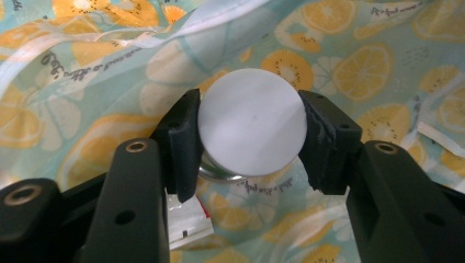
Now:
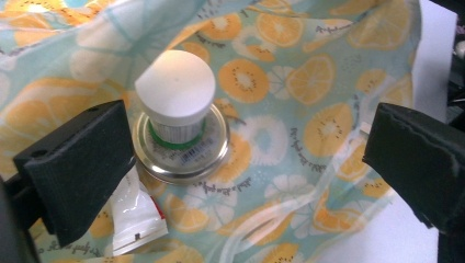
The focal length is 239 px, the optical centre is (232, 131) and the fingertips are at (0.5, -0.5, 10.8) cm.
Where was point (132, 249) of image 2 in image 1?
[180, 245]
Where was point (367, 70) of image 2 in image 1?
[435, 67]
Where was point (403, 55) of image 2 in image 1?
out of view
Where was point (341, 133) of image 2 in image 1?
[396, 137]
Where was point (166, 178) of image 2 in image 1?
[210, 178]
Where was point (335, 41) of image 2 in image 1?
[395, 27]
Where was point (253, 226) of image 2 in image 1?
[299, 234]
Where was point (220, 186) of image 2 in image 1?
[262, 186]
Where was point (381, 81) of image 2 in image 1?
[450, 79]
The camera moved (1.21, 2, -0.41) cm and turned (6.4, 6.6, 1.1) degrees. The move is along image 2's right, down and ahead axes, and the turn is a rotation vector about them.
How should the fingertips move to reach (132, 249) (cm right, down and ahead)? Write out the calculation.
In image 1: (180, 245)
Lens distortion: small
Without the rotation = (180, 245) rotated by (-6.4, -6.6, -1.1) degrees = (149, 286)
Shift in y = 286 - 249 = 37 px
Pixels from centre = 286 - 131 = 155 px
Depth = (focal length * move down - pixels from centre * move ahead) / shift = (239 * 2 - 155 * (-0.41)) / 37 = (478 - (-63.55)) / 37 = 541.55 / 37 = 14.6 cm
Right of the camera = (x - centre x) * depth / focal length = (132 - 232) * 14.6 / 239 = -6.1 cm
Down from the camera = (y - centre y) * depth / focal length = (249 - 131) * 14.6 / 239 = 7.2 cm
From the fingertips = (right, down, depth) - fingertips = (-6.1, 7.2, 14.6) - (0.5, -0.5, 10.8) = (-6.6, 7.7, 3.8) cm
If I closed now, would that point be between the fingertips? no
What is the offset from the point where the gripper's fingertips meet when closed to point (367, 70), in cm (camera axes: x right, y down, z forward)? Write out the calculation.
In image 1: (435, 67)
Lens distortion: small
Without the rotation = (435, 67) rotated by (-6.4, -6.6, -1.1) degrees = (387, 96)
Shift in y = 96 - 70 = 26 px
Pixels from centre = 96 - 131 = -35 px
Depth = (focal length * move down - pixels from centre * move ahead) / shift = (239 * 2 - (-35) * (-0.41)) / 26 = (478 - 14.35) / 26 = 463.65 / 26 = 17.8 cm
Right of the camera ~ 10.2 cm
Down from the camera ~ -4.6 cm
From the fingertips = (right, down, depth) - fingertips = (10.2, -4.6, 17.8) - (0.5, -0.5, 10.8) = (9.7, -4.1, 7.0) cm
If I closed now, would that point be between the fingertips? no
